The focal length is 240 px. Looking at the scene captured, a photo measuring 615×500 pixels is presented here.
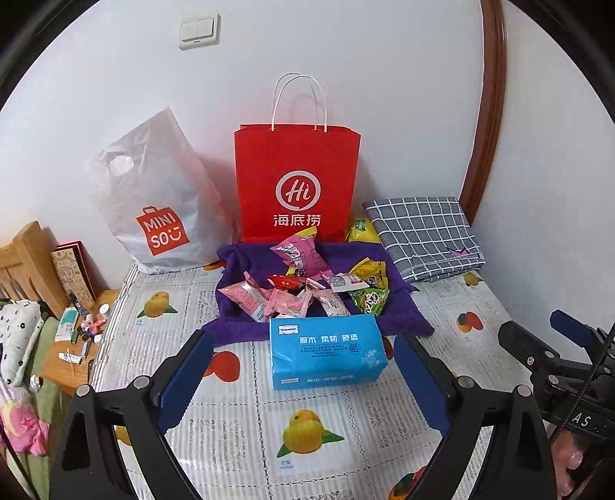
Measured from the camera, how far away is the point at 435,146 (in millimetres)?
530

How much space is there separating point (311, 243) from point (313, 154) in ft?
0.546

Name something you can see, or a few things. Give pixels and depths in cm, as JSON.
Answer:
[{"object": "fruit-print tablecloth", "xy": [246, 419], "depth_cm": 25.8}, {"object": "purple towel", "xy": [238, 265], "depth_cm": 46.2}, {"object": "red paper bag", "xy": [298, 185], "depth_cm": 41.9}, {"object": "blue tissue pack", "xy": [327, 350], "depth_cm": 28.8}]

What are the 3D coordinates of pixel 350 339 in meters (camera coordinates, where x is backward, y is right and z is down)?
(-0.301, 0.063, 0.097)

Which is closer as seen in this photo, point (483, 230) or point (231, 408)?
point (231, 408)

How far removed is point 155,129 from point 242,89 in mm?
233

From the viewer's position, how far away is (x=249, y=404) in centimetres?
27.7

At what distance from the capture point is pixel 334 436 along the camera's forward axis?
24.8cm

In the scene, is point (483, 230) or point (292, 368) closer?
point (292, 368)

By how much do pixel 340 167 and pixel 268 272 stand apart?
250 mm

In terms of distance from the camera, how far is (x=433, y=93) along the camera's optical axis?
0.426 m

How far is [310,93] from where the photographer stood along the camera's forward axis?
16.34 inches

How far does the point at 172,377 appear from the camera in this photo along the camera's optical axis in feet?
0.229

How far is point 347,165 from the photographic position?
409 millimetres

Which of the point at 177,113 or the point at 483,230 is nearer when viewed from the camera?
the point at 177,113

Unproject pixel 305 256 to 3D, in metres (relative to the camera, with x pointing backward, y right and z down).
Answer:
(-0.431, 0.004, -0.019)

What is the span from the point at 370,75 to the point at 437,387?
59.6cm

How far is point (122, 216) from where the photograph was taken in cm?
34.8
